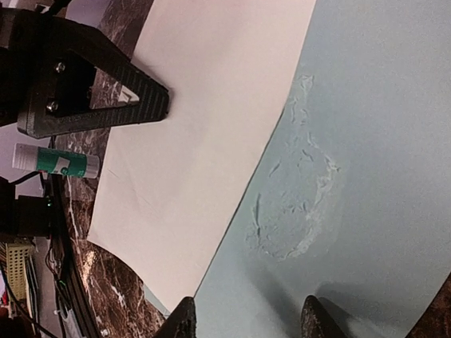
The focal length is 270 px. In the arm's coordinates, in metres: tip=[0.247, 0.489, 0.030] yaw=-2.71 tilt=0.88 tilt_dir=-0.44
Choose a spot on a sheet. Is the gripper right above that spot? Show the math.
Sheet: at (220, 40)
Spot straight below the gripper: (271, 300)
Offset right in the image ≈ -0.020 m
Offset up in the image ≈ 0.122 m
Image right, in the arm's axes = (cos(yaw), sin(yaw)) = (cos(-2.71), sin(-2.71)) = (-0.908, -0.418)
Image up, in the arm's axes = (-sin(yaw), cos(yaw)) = (0.418, -0.908)
Move = offset right · image right + offset up · image up = -0.020 · (-0.908, -0.418) + 0.122 · (0.418, -0.908) = (0.069, -0.102) m
Target = tip + move = (0.247, 0.489) + (0.069, -0.102) = (0.316, 0.387) m
Length of the move = √(0.069² + (-0.102)²) = 0.123 m
Lined up (within 0.02 m)? 0.123 ≥ 0.02, so no
